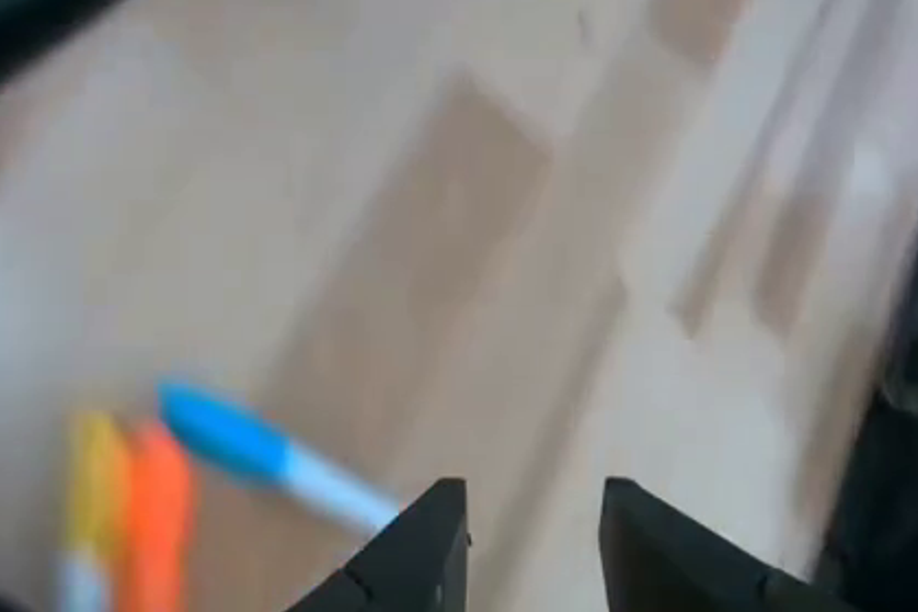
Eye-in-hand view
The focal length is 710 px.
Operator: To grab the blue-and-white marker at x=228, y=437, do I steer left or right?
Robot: For the blue-and-white marker at x=228, y=437, it's left.
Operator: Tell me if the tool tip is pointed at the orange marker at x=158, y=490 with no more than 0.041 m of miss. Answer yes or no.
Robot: no
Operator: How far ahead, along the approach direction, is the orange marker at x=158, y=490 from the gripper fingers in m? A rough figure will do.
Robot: 0.07 m ahead.
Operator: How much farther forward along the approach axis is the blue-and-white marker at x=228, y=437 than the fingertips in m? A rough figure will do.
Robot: Roughly 0.08 m ahead of the tips.
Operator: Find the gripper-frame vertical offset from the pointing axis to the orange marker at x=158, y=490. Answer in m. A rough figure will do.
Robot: It's 0.03 m down.
